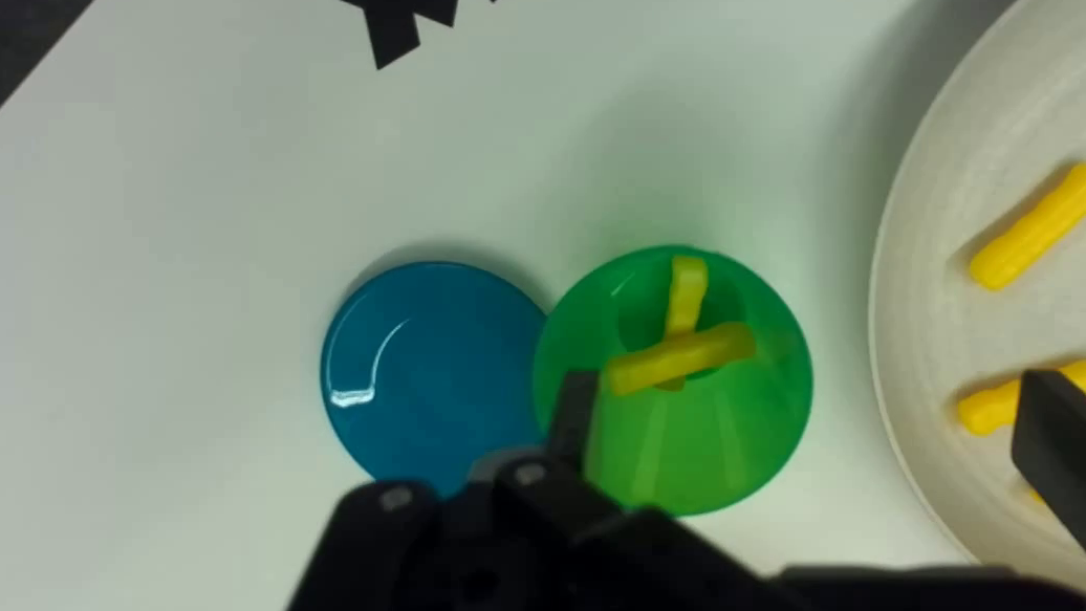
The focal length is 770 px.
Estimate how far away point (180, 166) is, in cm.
29.3
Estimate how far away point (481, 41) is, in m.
0.274
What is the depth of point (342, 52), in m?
0.279
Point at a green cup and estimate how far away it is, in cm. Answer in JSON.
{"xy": [691, 445], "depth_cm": 25.4}
